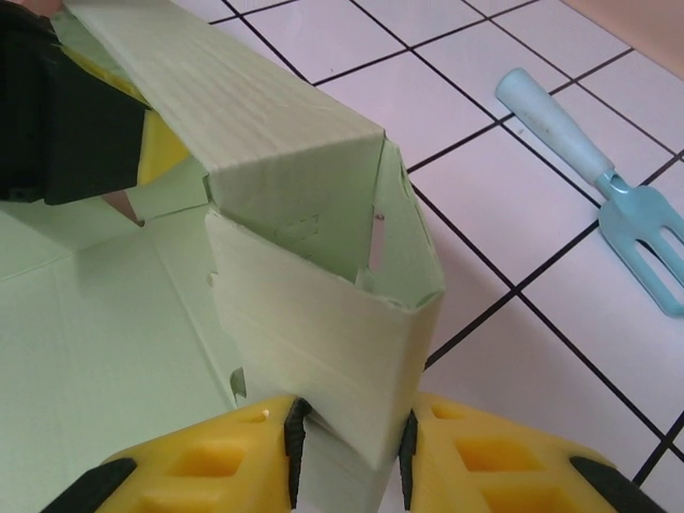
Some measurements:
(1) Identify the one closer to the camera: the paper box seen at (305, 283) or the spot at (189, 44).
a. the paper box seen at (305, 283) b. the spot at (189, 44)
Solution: a. the paper box seen at (305, 283)
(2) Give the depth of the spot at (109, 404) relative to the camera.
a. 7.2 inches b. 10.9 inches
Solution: a. 7.2 inches
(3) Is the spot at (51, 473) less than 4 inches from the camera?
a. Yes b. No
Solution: b. No
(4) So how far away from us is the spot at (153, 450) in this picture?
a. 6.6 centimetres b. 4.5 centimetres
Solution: a. 6.6 centimetres
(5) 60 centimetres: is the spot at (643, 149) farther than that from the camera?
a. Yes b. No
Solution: b. No
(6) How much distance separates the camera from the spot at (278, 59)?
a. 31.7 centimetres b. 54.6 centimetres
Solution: a. 31.7 centimetres
